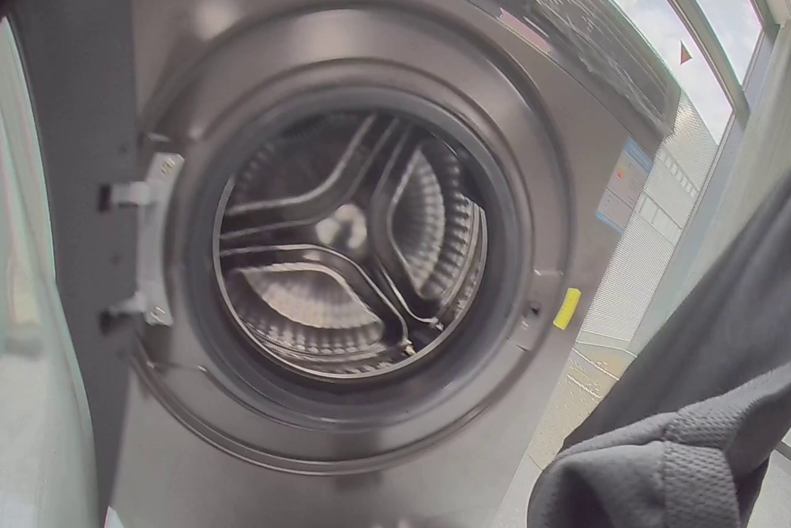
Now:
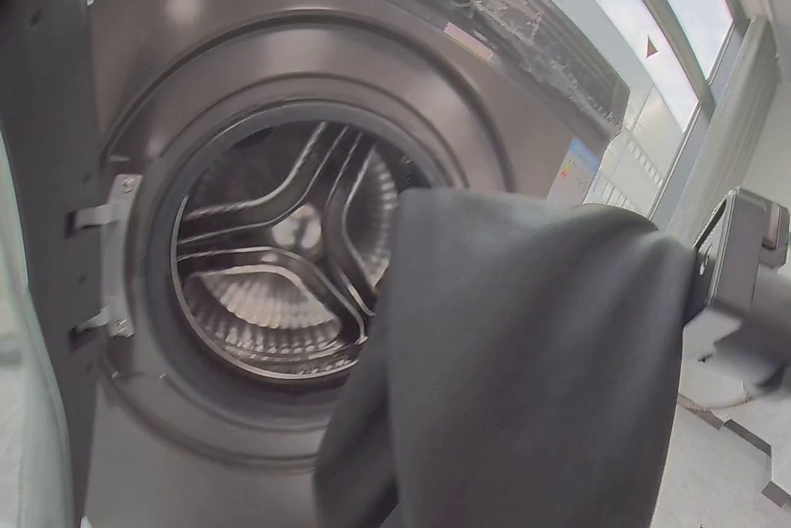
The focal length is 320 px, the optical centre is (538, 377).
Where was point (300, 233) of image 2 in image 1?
[344, 233]
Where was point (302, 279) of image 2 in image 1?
[346, 279]
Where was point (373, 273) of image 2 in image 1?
[417, 276]
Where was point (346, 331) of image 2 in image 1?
[389, 333]
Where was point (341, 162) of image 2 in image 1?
[388, 158]
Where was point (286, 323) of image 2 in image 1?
[328, 323]
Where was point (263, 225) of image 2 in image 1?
[307, 223]
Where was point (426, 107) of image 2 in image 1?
[482, 98]
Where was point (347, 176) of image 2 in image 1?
[393, 173]
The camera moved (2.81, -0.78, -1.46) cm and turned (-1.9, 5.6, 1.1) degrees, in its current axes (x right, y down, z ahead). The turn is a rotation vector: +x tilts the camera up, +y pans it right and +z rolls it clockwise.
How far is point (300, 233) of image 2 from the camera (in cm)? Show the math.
Match in image 1: (344, 233)
Lens distortion: too large to triangulate
Depth: about 41.5 cm
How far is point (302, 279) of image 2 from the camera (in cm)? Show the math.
Match in image 1: (346, 279)
Lens distortion: too large to triangulate
Depth: about 45.7 cm
